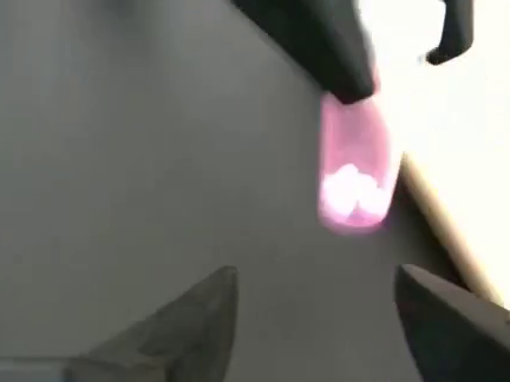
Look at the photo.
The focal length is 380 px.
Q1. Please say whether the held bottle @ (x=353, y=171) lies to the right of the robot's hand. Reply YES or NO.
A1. YES

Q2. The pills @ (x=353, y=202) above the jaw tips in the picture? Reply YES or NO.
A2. YES

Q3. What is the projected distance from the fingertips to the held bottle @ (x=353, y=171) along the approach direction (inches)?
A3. 0.4 inches

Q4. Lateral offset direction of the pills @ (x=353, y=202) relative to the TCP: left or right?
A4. right

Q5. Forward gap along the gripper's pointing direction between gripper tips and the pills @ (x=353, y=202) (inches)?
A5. 0.6 inches

